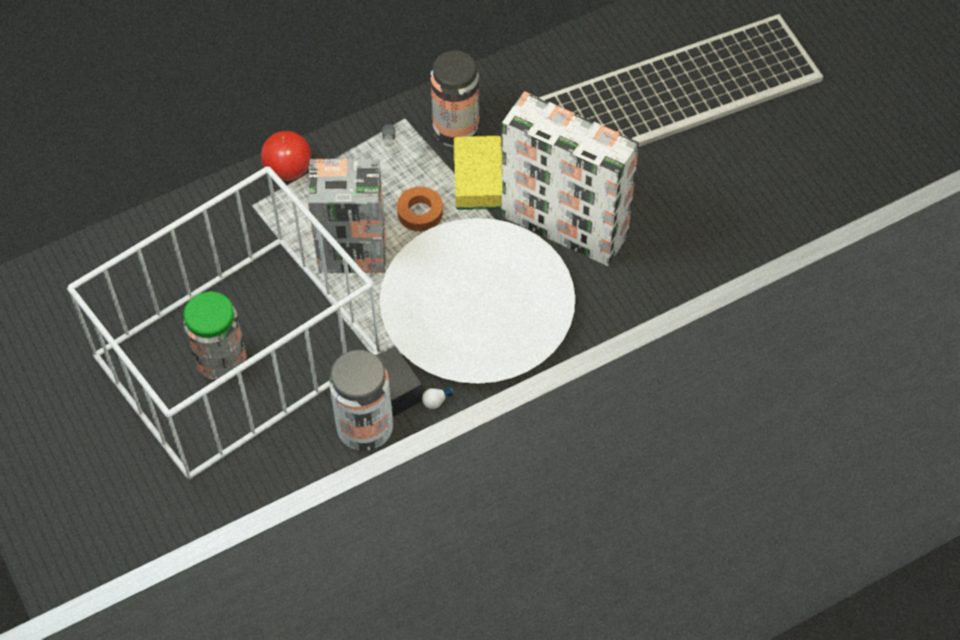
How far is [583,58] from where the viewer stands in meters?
2.50

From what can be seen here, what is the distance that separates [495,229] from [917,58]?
69.4cm

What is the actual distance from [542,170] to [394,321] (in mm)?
277

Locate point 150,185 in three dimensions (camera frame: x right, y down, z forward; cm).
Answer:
(-60.3, -24.6, 312.3)

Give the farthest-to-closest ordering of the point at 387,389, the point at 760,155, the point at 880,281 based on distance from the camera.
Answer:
1. the point at 760,155
2. the point at 387,389
3. the point at 880,281

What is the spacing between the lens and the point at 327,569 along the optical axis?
1.61 meters

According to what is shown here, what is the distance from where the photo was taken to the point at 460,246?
230.9 centimetres

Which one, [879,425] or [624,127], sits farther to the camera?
[624,127]

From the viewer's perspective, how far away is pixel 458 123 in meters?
2.36

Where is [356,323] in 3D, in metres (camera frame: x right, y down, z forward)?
(-0.163, 0.005, 2.250)

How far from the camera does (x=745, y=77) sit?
8.050ft

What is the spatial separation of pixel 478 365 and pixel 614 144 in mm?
334

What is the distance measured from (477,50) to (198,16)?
55.3 centimetres

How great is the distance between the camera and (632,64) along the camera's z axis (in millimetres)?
2489

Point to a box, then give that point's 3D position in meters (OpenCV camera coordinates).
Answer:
(567, 177), at (0.112, -0.183, 2.190)

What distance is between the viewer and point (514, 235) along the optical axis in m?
2.31

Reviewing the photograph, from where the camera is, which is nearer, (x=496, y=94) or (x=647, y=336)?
(x=647, y=336)

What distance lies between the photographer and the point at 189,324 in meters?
2.12
